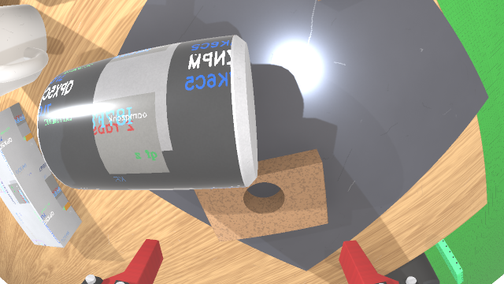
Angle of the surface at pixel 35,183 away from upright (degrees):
0
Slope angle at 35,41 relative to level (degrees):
90
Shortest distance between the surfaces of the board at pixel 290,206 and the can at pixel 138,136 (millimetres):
18
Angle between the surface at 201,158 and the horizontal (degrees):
7
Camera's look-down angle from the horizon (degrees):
63
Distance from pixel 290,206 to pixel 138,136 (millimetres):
119
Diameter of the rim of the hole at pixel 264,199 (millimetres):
29
